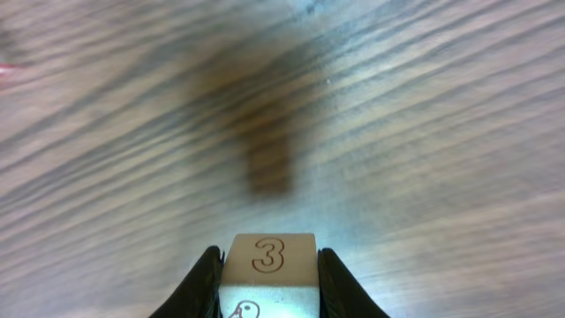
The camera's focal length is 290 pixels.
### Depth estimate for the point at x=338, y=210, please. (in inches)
6 inches

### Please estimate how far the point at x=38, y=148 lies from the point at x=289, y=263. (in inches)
5 inches

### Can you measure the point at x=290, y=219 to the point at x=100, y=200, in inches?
4 inches

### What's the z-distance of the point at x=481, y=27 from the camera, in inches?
5 inches

